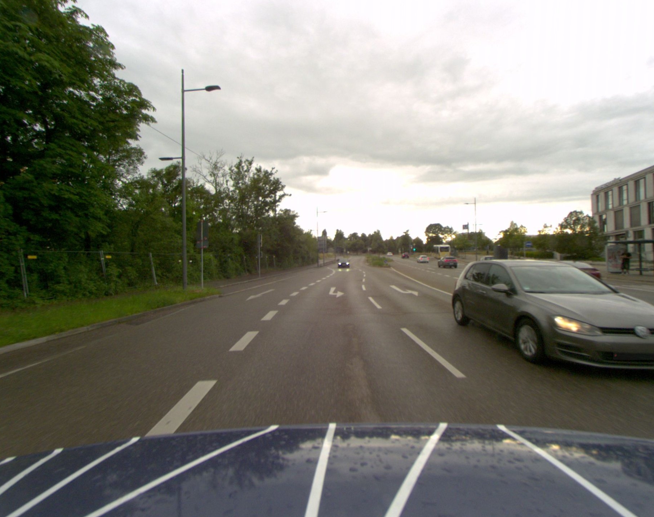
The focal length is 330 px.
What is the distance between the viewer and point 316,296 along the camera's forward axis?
14.3 meters

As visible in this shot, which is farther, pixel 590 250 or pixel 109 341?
pixel 590 250

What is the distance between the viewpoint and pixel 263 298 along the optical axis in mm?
14628

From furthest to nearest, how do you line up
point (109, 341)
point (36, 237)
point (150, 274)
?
point (150, 274), point (36, 237), point (109, 341)

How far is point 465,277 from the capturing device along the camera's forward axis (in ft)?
24.2

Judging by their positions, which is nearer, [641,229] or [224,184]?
[224,184]

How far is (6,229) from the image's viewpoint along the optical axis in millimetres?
10966

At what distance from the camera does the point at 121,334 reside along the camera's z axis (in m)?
8.38

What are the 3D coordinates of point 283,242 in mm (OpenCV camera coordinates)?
(-5771, -2090, 44050)

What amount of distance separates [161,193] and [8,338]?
53.7 ft

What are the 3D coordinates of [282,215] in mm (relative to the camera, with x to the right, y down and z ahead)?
(-6096, -5887, 45099)

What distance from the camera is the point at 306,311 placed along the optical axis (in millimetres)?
10590

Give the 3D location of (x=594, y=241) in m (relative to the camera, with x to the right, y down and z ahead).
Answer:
(35.61, -2.32, 43.09)

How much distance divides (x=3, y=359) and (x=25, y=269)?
7.82 m

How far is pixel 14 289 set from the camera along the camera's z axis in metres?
11.9

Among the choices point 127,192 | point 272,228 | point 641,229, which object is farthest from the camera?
point 641,229

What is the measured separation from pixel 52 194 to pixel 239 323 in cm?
949

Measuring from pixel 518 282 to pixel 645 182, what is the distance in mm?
61767

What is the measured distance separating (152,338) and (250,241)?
24.8 meters

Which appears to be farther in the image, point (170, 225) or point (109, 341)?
point (170, 225)

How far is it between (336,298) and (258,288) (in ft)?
25.2

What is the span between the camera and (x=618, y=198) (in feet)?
181

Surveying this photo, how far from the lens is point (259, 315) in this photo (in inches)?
399
